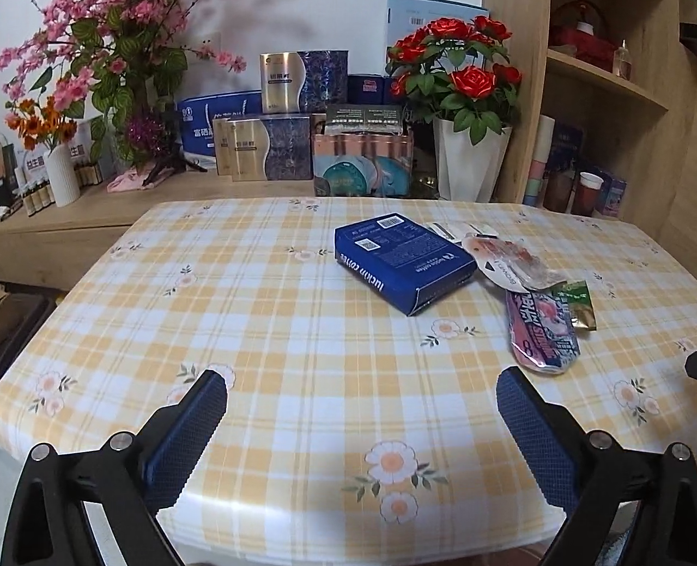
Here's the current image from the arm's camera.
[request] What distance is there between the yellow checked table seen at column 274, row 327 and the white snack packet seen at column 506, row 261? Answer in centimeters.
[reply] Close to 29.2 cm.
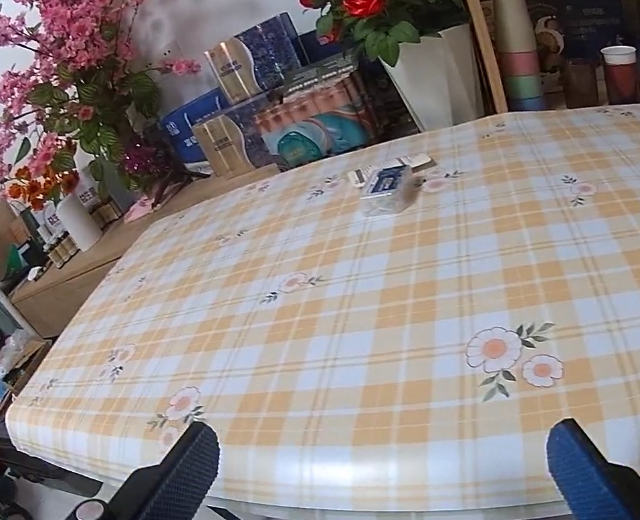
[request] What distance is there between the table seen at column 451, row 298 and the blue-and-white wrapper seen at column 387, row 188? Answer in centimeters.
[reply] Close to 18.7 cm.
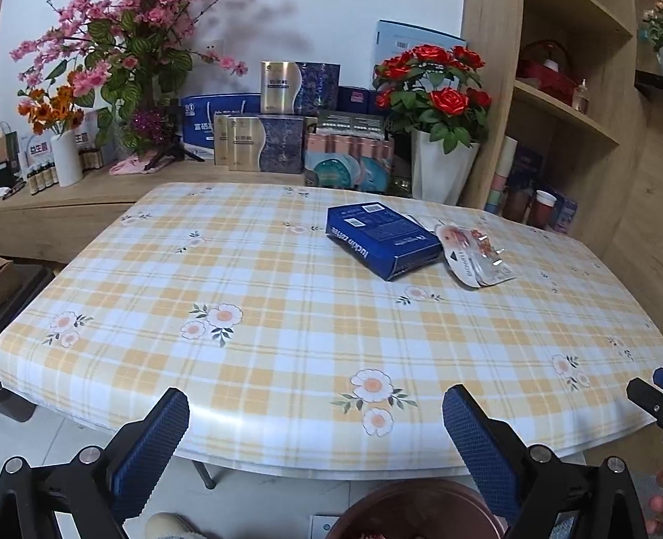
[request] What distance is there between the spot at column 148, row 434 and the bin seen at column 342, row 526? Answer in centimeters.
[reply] Close to 32.5 cm.
